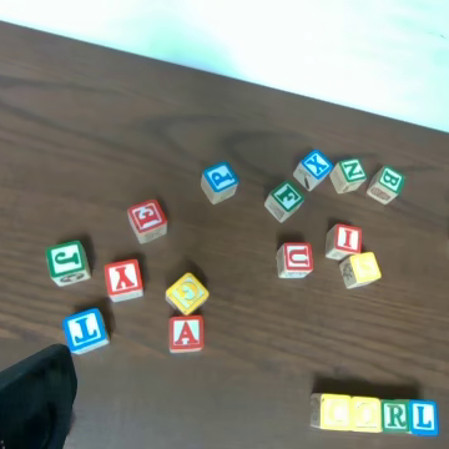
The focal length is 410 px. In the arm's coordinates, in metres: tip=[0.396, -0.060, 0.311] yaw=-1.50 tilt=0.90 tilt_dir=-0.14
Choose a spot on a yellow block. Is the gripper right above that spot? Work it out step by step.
Yellow block: pixel (187, 293)
Spot straight below the gripper: (178, 392)
Offset right in the picture ≈ -0.001 m
Offset up in the picture ≈ 0.086 m
Picture right, in the arm's axes = (cos(yaw), sin(yaw)) = (cos(-1.50), sin(-1.50)) = (0.071, -0.997)
Picture up, in the arm's axes = (-sin(yaw), cos(yaw)) = (0.997, 0.071)
Move = offset right × picture right + offset up × picture up = -0.001 × (0.071, -0.997) + 0.086 × (0.997, 0.071) = (0.086, 0.007) m
Target = tip + move = (0.396, -0.060) + (0.086, 0.007) = (0.482, -0.053) m
Length of the move = √(0.086² + 0.007²) = 0.086 m
Lined up (within 0.02 m)? 0.086 ≥ 0.02, so no
